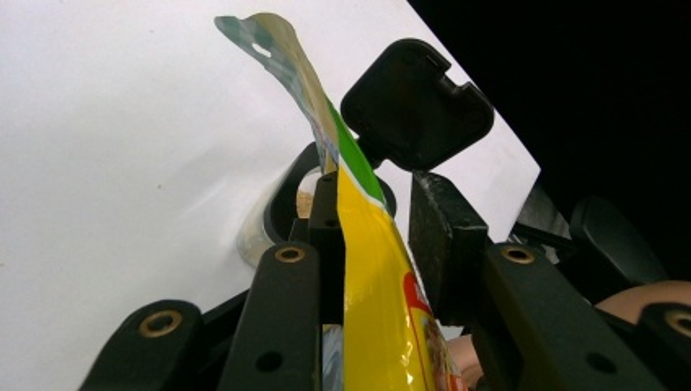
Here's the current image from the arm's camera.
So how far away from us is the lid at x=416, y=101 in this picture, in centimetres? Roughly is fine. Approximately 20 centimetres
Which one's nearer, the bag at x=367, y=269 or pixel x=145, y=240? The bag at x=367, y=269
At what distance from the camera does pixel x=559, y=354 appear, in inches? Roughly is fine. Approximately 2 inches
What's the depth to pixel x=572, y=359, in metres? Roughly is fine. Approximately 0.05 metres
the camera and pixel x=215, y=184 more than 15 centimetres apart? Yes
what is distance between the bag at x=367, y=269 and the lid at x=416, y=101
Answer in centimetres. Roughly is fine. Approximately 14 centimetres
